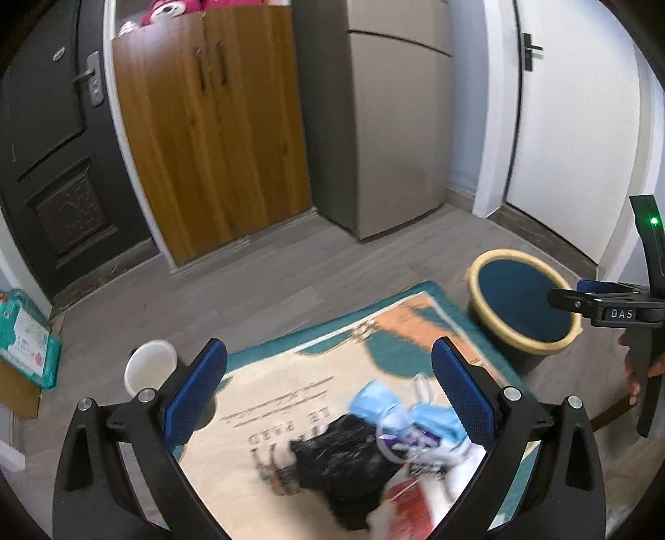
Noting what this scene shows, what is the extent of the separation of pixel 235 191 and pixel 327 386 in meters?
0.718

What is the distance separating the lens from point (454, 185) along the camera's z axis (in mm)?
1144

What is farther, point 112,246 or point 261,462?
point 112,246

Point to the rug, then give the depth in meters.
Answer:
(332, 366), 0.345 meters

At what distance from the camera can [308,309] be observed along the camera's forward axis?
737mm

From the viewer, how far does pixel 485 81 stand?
2.306 feet

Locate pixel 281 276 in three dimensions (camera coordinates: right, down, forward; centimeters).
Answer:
(-16.3, 1.5, 85.2)

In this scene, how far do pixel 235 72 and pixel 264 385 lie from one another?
828 mm

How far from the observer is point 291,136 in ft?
2.658

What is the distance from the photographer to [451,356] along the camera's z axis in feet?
0.294

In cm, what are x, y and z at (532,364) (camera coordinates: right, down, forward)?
(35.7, 16.2, 32.3)

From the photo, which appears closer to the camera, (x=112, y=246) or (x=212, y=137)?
(x=212, y=137)

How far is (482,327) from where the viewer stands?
0.372 meters

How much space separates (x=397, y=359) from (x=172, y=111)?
83.7 centimetres

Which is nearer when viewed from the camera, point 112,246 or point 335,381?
point 335,381

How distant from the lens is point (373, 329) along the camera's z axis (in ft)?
1.267

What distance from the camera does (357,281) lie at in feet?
2.660

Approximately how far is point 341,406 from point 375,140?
2.437 feet
